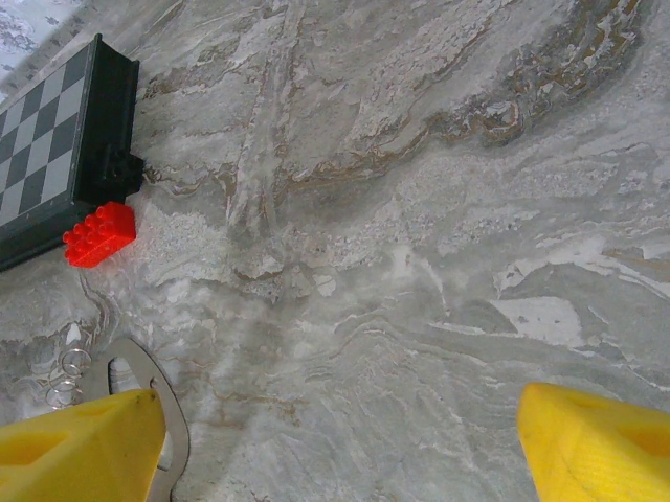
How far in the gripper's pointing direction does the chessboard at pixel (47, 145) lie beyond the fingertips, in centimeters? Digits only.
31.7

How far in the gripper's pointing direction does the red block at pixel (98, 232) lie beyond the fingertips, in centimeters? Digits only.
23.4

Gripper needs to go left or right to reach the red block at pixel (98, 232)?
left

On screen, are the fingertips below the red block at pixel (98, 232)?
yes

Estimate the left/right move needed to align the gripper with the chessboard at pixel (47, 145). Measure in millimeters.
270 left

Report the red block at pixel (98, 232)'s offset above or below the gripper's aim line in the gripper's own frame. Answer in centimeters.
5.4 down

